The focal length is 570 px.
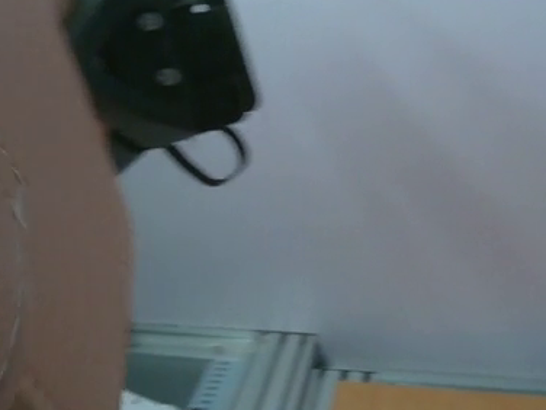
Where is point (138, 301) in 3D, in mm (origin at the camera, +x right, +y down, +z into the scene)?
(-190, 137, 842)

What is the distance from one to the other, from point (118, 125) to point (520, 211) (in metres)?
0.550

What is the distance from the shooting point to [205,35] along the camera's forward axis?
226mm

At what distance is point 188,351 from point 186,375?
1.88 inches

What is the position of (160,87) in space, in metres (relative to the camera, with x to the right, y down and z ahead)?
(-0.040, -0.042, 0.205)

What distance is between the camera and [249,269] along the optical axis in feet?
2.520

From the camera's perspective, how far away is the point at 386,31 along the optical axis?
1.880 feet

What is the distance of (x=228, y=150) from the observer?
26.69 inches

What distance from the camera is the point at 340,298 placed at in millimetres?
755

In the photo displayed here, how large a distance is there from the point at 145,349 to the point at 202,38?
0.670 metres

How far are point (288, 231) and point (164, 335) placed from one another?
0.255 metres

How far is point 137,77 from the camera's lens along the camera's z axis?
20.5cm

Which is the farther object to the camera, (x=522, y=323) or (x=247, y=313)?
(x=247, y=313)

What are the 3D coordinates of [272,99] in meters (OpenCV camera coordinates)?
(0.000, -0.118, 0.636)

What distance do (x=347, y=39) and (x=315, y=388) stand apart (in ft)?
1.418

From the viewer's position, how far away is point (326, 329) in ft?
2.582

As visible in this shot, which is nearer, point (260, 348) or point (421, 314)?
point (421, 314)

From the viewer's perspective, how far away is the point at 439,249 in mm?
679

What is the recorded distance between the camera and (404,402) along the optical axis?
2.230 feet

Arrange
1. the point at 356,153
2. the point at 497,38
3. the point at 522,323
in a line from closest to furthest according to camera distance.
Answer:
the point at 497,38
the point at 356,153
the point at 522,323

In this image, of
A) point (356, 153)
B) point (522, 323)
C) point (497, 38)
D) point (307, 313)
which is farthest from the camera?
point (307, 313)

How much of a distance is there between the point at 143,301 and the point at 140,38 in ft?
2.230

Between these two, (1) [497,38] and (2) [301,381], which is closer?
(1) [497,38]
